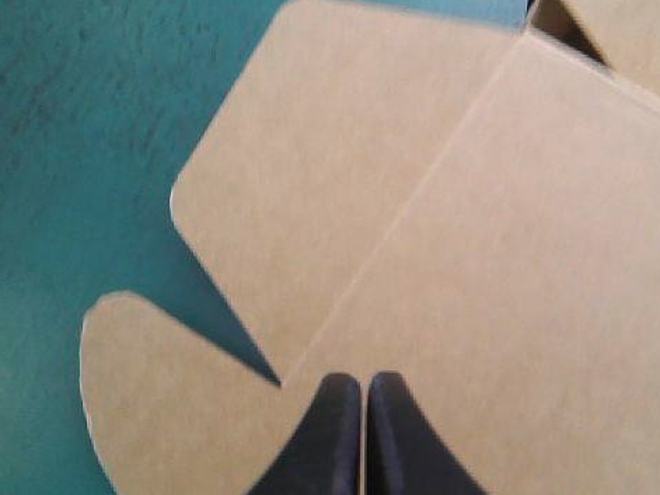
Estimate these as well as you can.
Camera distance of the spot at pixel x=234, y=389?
0.332 meters
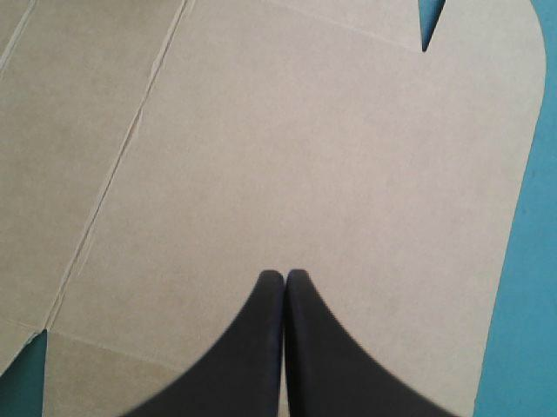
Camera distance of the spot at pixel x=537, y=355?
0.308 meters
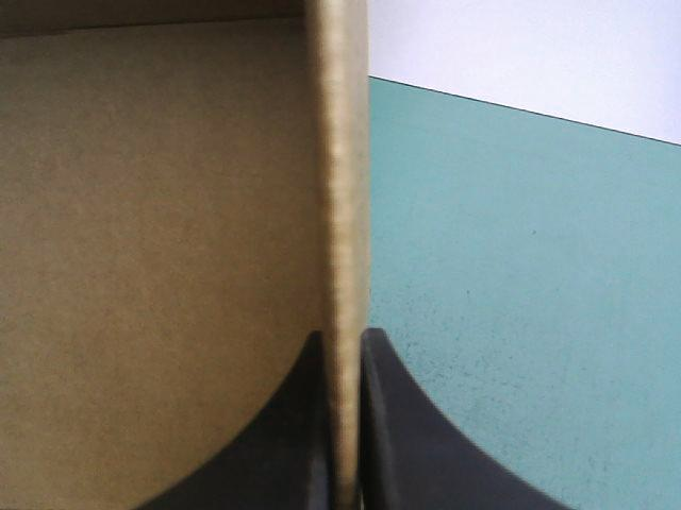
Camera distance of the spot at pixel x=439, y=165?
0.526 meters
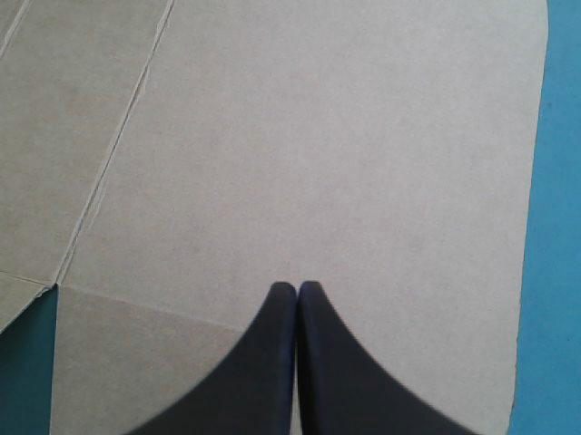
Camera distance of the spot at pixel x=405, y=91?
0.333 meters
